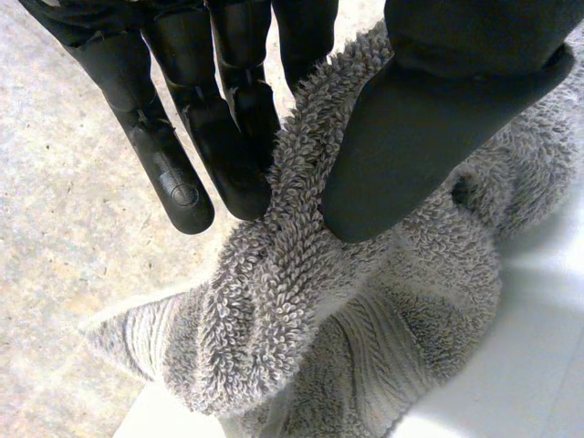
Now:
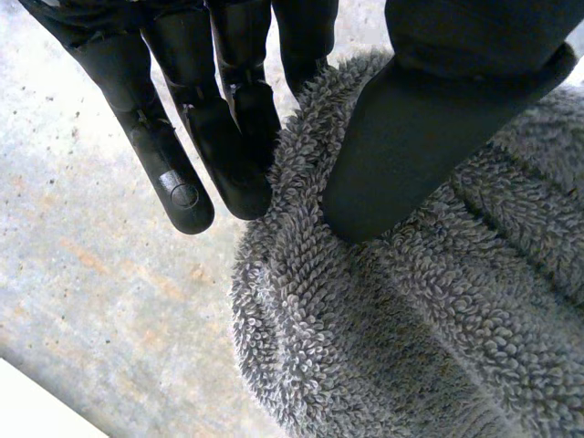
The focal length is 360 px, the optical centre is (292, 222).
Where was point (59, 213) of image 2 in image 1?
out of view
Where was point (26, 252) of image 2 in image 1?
out of view
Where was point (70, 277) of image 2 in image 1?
out of view
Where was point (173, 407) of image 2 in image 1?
out of view
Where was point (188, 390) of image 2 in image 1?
out of view
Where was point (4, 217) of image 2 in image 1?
out of view
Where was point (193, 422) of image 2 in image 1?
out of view
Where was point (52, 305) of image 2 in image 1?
out of view
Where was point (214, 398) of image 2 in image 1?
out of view
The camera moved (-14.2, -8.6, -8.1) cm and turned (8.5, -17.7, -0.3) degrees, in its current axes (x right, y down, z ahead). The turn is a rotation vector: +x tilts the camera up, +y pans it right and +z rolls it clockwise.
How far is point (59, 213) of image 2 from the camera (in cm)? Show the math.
In image 1: out of view, so can't triangulate
Estimated depth ≈ 67.5 cm
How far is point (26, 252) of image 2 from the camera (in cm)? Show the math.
In image 1: out of view, so can't triangulate
Estimated depth ≈ 66.1 cm
